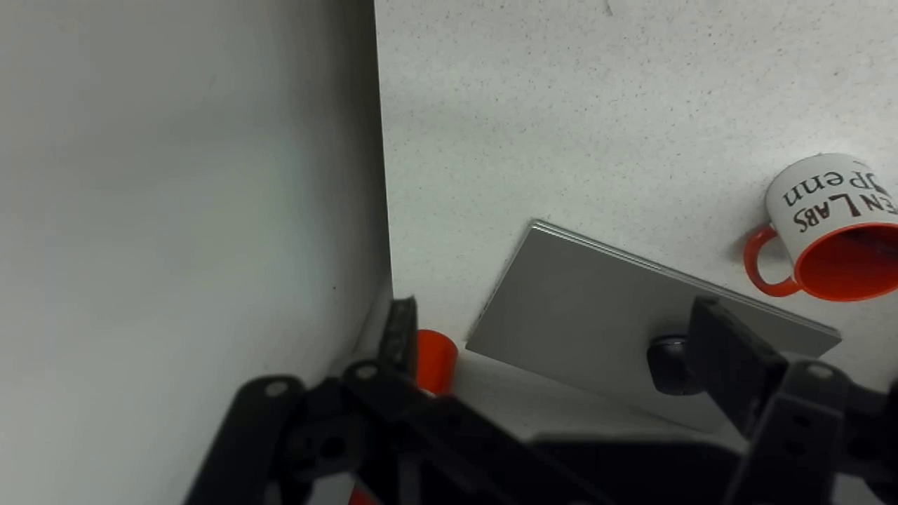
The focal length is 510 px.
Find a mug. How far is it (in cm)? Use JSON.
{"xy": [825, 200], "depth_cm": 41.0}
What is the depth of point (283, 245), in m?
0.53
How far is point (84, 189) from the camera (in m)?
0.30
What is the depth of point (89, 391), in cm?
34.2
